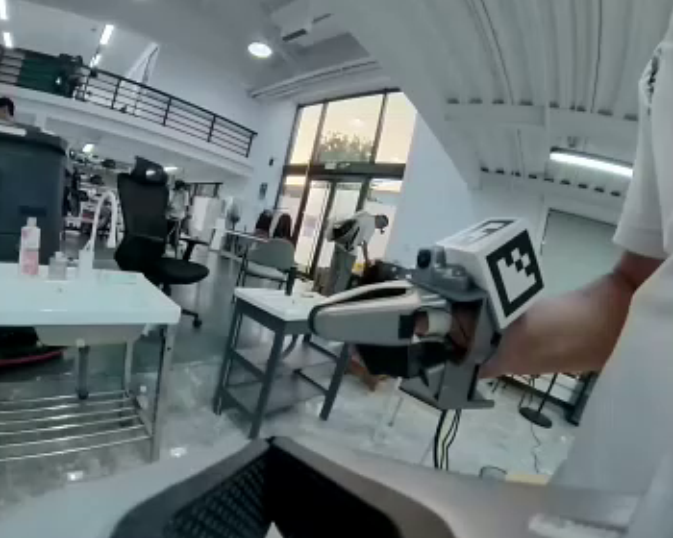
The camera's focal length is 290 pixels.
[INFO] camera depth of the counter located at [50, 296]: 0.58 metres
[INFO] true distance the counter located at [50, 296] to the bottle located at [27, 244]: 0.28 metres
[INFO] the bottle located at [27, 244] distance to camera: 0.64 metres
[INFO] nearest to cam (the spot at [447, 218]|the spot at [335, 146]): the spot at [447, 218]
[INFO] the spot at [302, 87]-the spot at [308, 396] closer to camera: the spot at [308, 396]
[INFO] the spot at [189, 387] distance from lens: 1.60 metres
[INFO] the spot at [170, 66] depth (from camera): 4.95 metres
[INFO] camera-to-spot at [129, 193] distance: 1.61 metres
